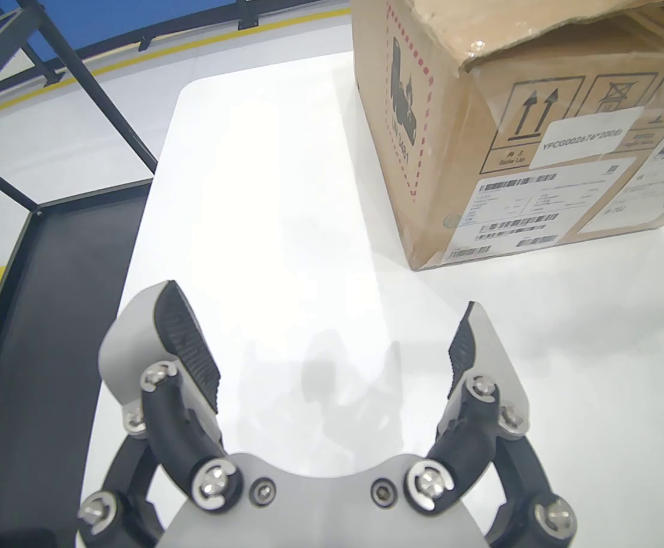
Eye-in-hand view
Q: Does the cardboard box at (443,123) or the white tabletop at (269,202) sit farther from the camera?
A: The white tabletop is the more distant one.
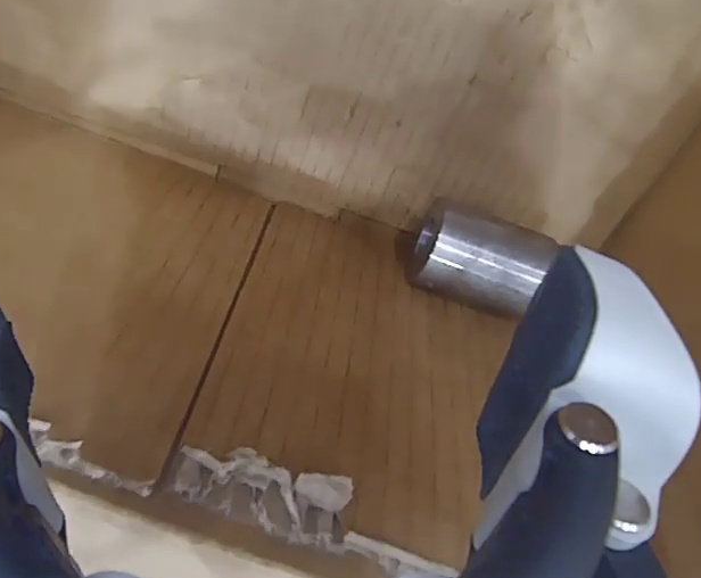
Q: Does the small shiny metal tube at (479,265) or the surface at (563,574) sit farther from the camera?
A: The small shiny metal tube at (479,265) is the more distant one.
